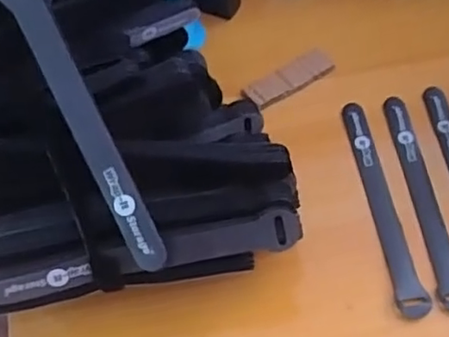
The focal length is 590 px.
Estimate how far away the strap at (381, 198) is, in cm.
47.2
